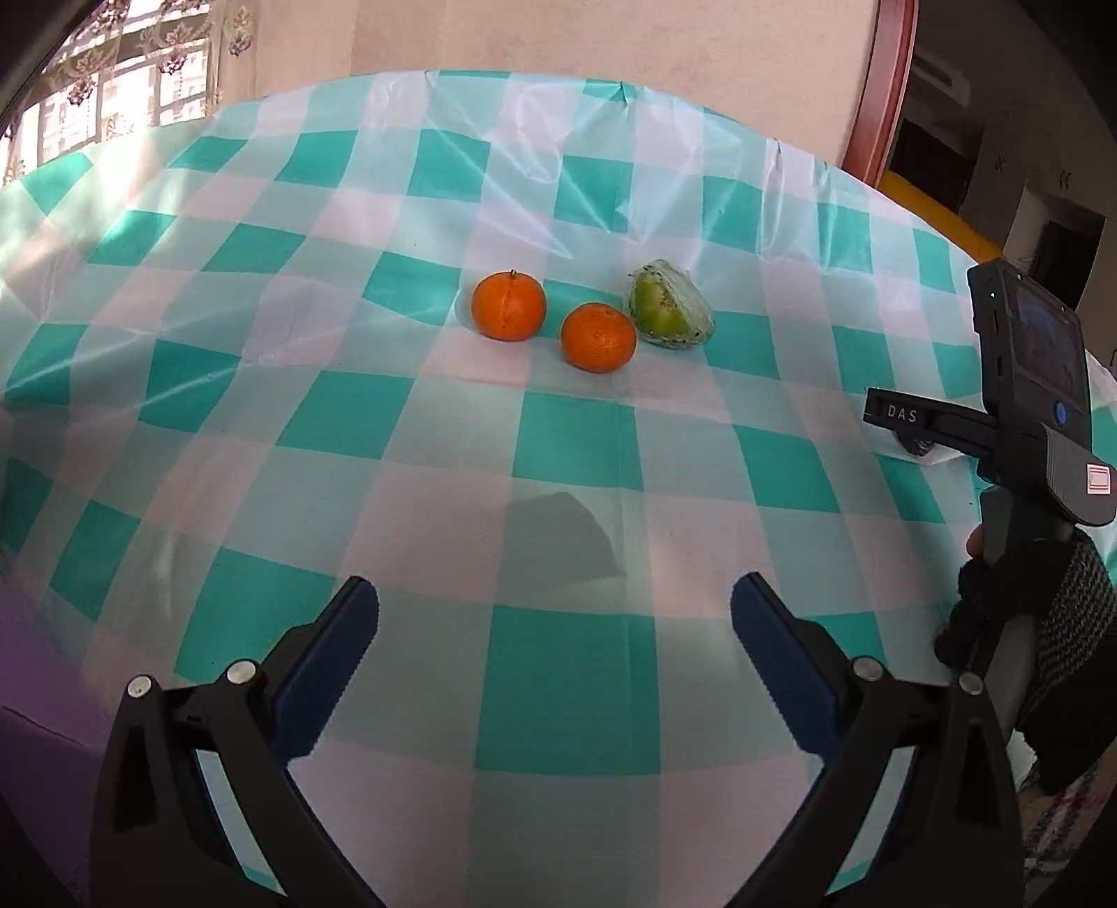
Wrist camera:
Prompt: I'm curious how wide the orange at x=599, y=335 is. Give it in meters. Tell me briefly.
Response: A gripper closing on the orange at x=599, y=335 needs an opening of about 0.041 metres.

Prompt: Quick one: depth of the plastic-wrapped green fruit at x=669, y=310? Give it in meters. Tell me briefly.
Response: In camera coordinates, the plastic-wrapped green fruit at x=669, y=310 has a depth of 0.241 metres.

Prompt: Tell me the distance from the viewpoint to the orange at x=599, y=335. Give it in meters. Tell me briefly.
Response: The distance between the lens and the orange at x=599, y=335 is 0.218 metres.

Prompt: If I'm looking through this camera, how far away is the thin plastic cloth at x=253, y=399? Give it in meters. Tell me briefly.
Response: The thin plastic cloth at x=253, y=399 has a depth from the camera of 0.188 metres.

